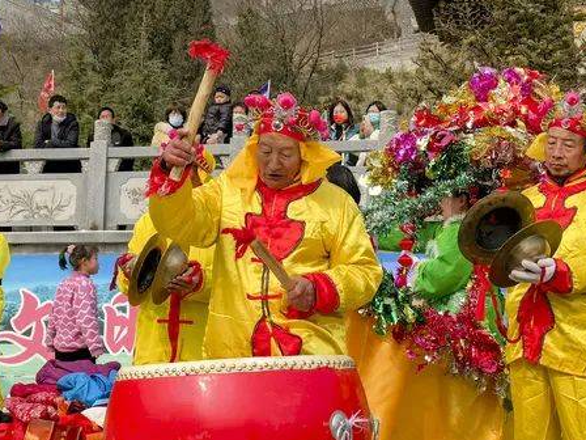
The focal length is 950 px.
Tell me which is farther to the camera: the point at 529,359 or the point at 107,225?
the point at 107,225

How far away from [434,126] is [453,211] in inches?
18.2

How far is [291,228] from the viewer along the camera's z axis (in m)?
3.55

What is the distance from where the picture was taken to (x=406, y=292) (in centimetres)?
501

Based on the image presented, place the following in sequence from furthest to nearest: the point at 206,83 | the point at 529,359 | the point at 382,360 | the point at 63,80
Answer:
the point at 63,80 → the point at 382,360 → the point at 529,359 → the point at 206,83

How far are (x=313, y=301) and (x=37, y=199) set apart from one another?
8271 mm

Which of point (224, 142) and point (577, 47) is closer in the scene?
point (577, 47)

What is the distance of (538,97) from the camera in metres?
4.99

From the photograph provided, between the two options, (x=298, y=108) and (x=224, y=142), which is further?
(x=224, y=142)

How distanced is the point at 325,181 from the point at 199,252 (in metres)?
0.63

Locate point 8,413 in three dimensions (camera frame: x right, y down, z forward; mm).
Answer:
(-1895, 1272, 6453)

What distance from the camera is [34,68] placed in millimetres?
35375

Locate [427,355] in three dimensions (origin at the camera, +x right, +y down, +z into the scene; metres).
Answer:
(0.69, 0.68, 4.97)

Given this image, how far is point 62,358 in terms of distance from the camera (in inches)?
257

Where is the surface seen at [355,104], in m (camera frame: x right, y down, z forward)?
(1.91, -3.59, 29.15)

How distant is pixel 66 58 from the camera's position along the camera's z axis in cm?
2921

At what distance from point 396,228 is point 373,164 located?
395 millimetres

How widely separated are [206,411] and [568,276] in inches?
74.7

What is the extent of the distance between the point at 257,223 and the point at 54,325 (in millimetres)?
3355

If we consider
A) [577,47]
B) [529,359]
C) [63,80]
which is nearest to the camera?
[529,359]

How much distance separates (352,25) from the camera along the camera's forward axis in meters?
40.8

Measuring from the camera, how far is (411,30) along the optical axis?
41898 millimetres

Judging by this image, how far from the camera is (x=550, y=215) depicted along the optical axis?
4.04 meters
